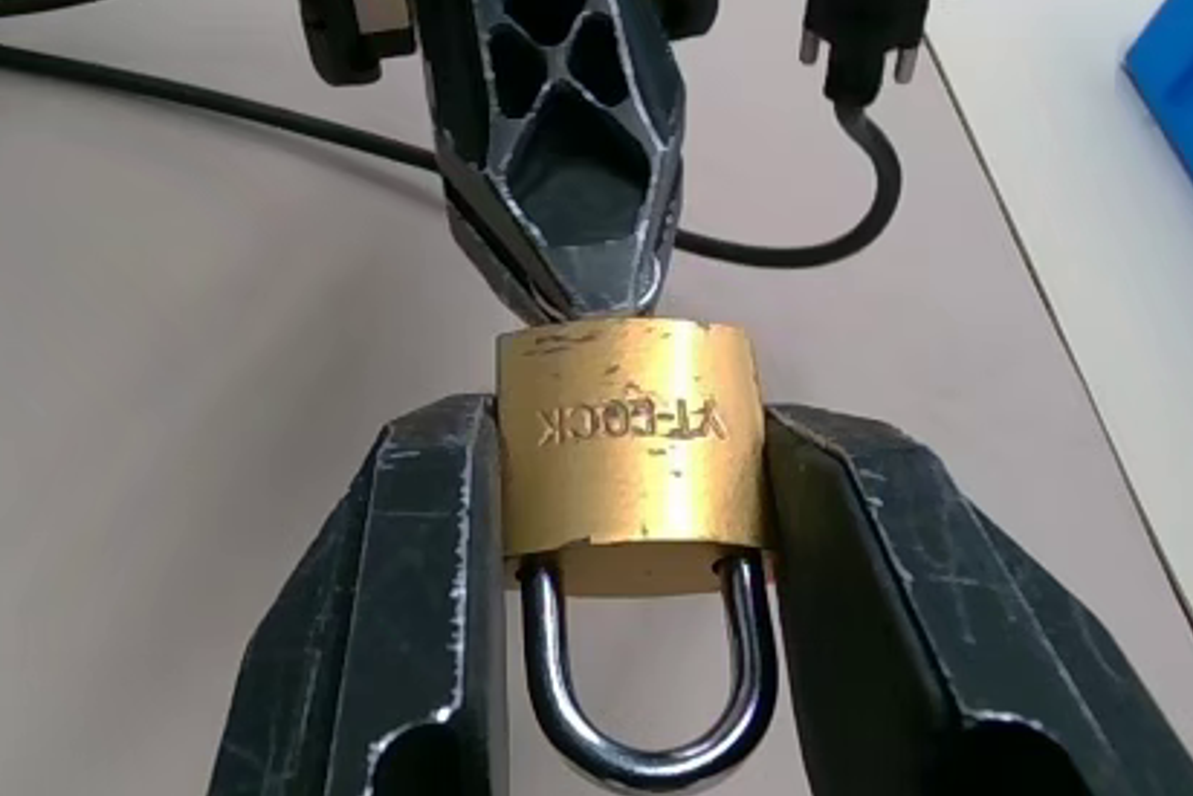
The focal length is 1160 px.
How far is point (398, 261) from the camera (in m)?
0.285
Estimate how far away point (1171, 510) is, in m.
0.331
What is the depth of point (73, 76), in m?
0.280
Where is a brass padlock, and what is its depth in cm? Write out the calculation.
Location: (626, 415)
Endpoints: (626, 320), (648, 792)
Size in pixels = √((648 − 626)² + (792 − 320)²) = 473 px
Real size ≈ 3.9 cm
Depth = focal length × real size / size in pixels = 1160 × 3.9 / 473 = 9.6 cm
